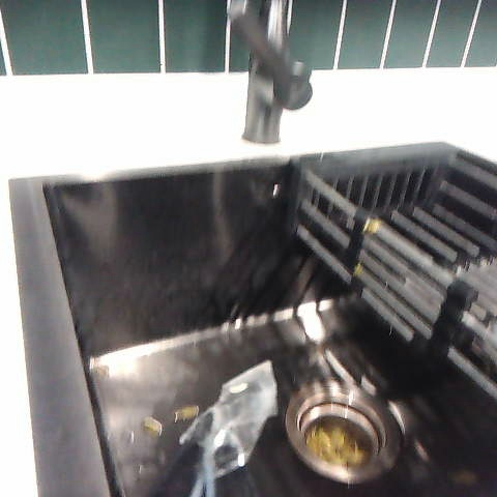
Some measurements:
Tell me the width of the round metal drain in the real world.
around 111 millimeters
